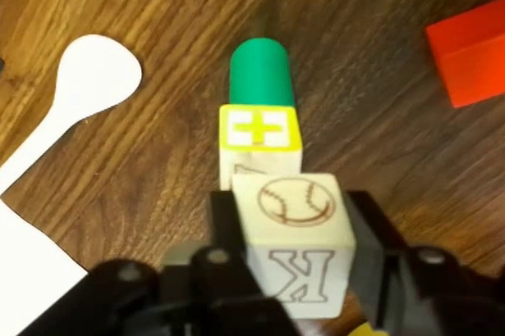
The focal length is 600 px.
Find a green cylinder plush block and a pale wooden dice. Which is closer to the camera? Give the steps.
Green cylinder plush block: at (262, 88), depth ≈ 25.3 cm
Pale wooden dice: at (299, 235), depth ≈ 15.4 cm
Compare the depths: 15.4 < 25.3
Answer: pale wooden dice
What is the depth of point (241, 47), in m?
0.284
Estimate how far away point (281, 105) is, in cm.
24.4
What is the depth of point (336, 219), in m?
0.158
